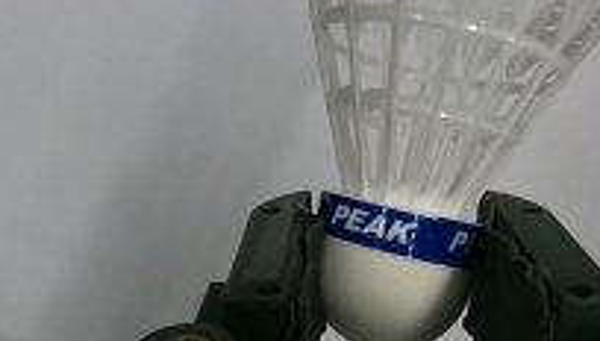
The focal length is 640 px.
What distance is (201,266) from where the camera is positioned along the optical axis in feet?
0.929

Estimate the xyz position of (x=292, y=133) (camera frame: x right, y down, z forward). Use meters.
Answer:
(-0.003, -0.017, 0.302)

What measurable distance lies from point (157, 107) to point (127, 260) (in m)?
0.073

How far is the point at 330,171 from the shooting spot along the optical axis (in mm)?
295

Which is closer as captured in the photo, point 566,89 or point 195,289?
point 195,289

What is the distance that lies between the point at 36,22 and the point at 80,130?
61 mm

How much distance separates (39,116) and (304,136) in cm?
12.3

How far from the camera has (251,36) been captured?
1.043ft

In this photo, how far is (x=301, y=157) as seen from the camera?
298 millimetres

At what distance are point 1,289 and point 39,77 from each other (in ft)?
0.330

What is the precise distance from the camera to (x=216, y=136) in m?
0.302

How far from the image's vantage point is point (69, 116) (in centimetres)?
30.6

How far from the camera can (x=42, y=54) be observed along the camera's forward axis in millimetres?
316

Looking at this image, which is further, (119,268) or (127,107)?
(127,107)

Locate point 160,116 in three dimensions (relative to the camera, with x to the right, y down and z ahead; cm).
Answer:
(-6.5, -2.5, 30.5)

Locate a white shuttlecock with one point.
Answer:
[448,63]

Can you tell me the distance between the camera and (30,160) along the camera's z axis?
30.0 centimetres
